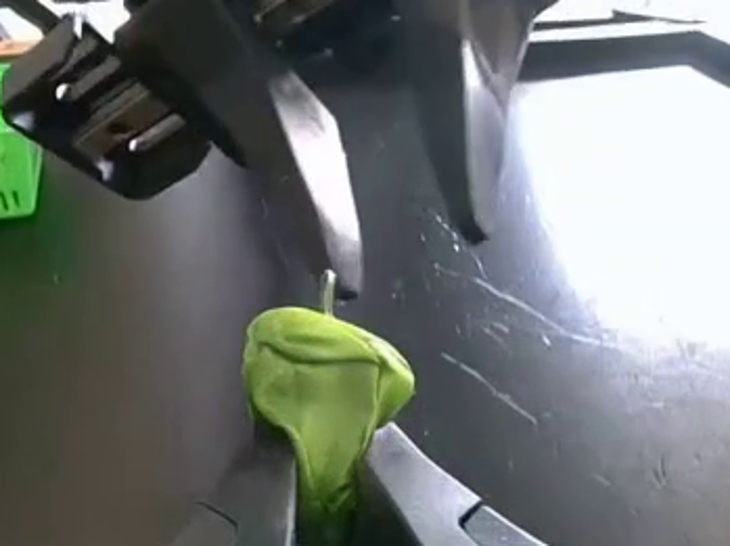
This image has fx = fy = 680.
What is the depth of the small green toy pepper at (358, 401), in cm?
10.2
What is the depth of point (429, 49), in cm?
14.4
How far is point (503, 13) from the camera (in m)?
0.15
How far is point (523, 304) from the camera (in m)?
0.33
